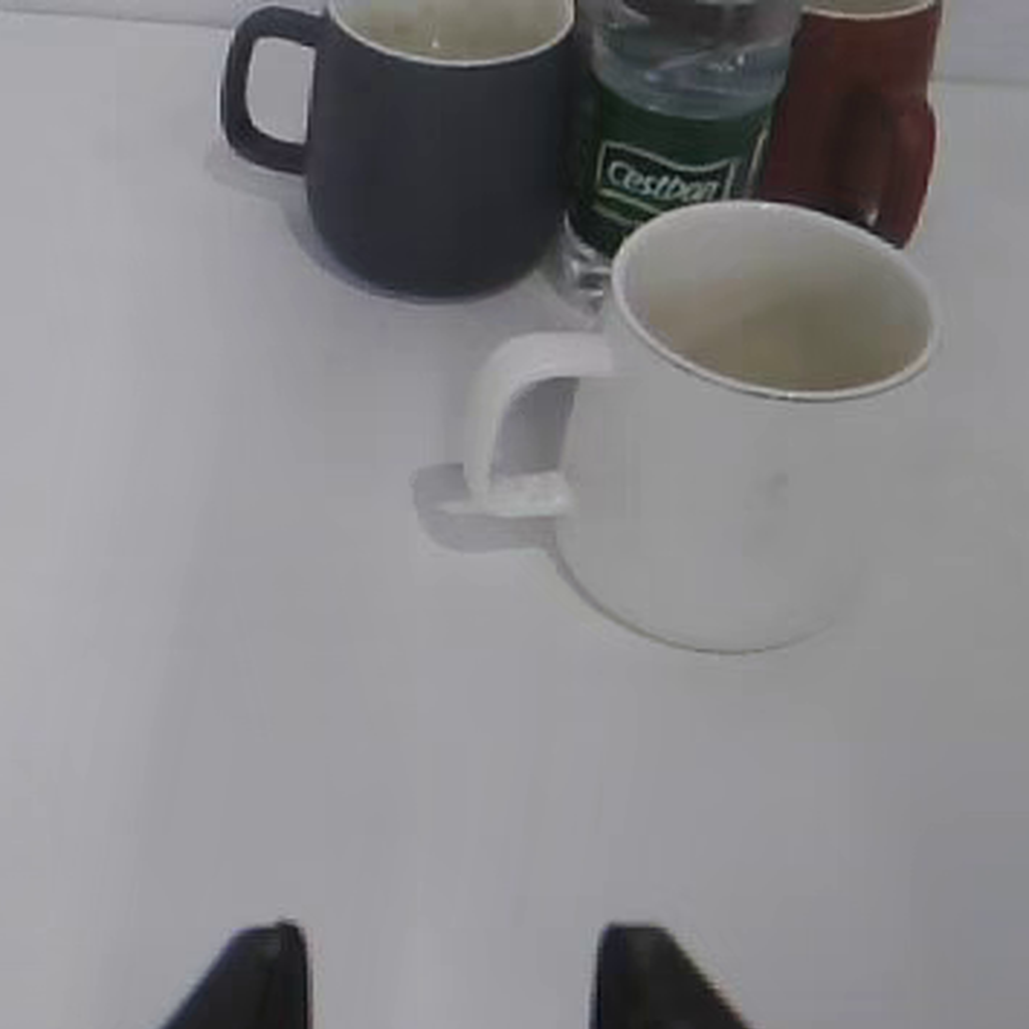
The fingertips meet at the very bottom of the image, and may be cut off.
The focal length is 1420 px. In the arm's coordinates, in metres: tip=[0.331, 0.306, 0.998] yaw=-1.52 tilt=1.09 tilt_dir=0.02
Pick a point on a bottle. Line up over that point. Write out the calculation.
Bottle: at (685, 73)
Going straight down, the gripper lands: below the image
Gap right in the image ≈ 0.079 m
Gap up in the image ≈ 0.344 m
Image right, in the arm's axes = (cos(yaw), sin(yaw)) = (cos(-1.52), sin(-1.52)) = (0.051, -0.999)
Image up, in the arm's axes = (-sin(yaw), cos(yaw)) = (0.999, 0.051)
Move = gap right × image right + gap up × image up = 0.079 × (0.051, -0.999) + 0.344 × (0.999, 0.051) = (0.348, -0.061) m
New position = tip + move = (0.331, 0.306) + (0.348, -0.061) = (0.679, 0.245) m
Distance to move = √(0.348² + (-0.061)²) = 0.353 m
Lined up before moving (within 0.02 m)? 0.353 ≥ 0.02, so no
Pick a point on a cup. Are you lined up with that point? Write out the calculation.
Cup: at (760, 340)
Going straight down, the gripper lands: below the image
Gap right in the image ≈ 0.099 m
Gap up in the image ≈ 0.270 m
Image right, in the arm's axes = (cos(yaw), sin(yaw)) = (cos(-1.52), sin(-1.52)) = (0.051, -0.999)
Image up, in the arm's axes = (-sin(yaw), cos(yaw)) = (0.999, 0.051)
Move = gap right × image right + gap up × image up = 0.099 × (0.051, -0.999) + 0.270 × (0.999, 0.051) = (0.275, -0.085) m
New position = tip + move = (0.331, 0.306) + (0.275, -0.085) = (0.606, 0.221) m
Distance to move = √(0.275² + (-0.085)²) = 0.288 m
Lined up (within 0.02 m)? 0.288 ≥ 0.02, so no
